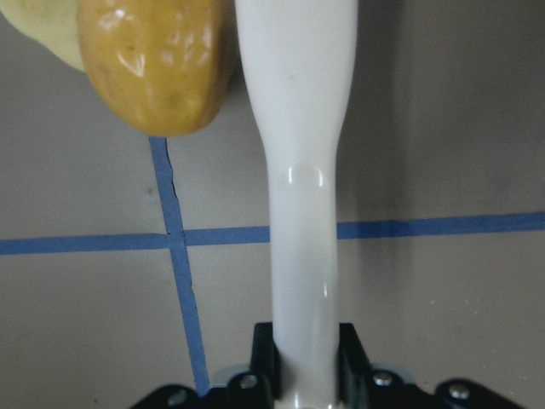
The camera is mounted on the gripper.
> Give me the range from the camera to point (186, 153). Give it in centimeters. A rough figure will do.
It's about 20 centimeters away.
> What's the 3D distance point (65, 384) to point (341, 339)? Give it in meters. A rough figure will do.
My estimate is 0.22 meters.
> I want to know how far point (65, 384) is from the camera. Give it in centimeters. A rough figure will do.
Approximately 27 centimeters.
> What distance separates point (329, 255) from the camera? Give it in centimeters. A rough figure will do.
Point (329, 255) sits about 13 centimeters away.
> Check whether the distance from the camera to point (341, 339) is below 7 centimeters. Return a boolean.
false
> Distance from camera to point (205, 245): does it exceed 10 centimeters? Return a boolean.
true
